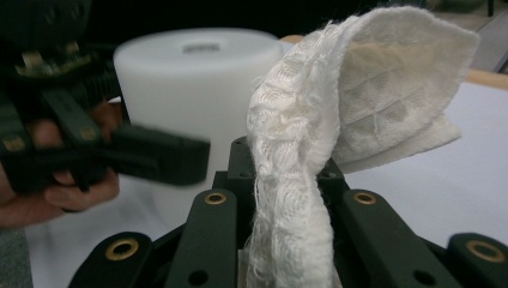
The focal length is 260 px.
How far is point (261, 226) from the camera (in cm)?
7.4
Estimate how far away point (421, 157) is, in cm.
25.0
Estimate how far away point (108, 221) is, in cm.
23.9
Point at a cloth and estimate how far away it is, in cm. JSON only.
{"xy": [336, 126], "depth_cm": 7.9}
